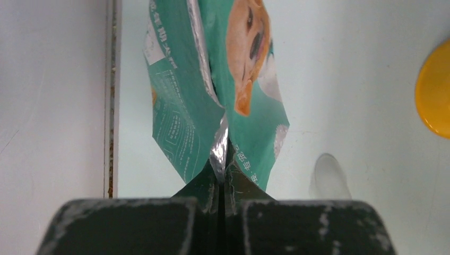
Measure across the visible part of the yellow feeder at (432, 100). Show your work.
Actual size ≈ 16.0 cm
Endpoints: (432, 52), (432, 131)
Size in the image = 131 - 52 = 79 px
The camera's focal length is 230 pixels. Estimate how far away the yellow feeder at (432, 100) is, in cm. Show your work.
Depth = focal length · actual size / size in the image = 230 · 16.0 / 79 = 46.6 cm
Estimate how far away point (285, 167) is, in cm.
47.2
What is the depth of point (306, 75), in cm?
44.7
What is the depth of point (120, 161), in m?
0.457
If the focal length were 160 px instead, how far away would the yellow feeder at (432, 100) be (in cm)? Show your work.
Depth = focal length · actual size / size in the image = 160 · 16.0 / 79 = 32.4 cm
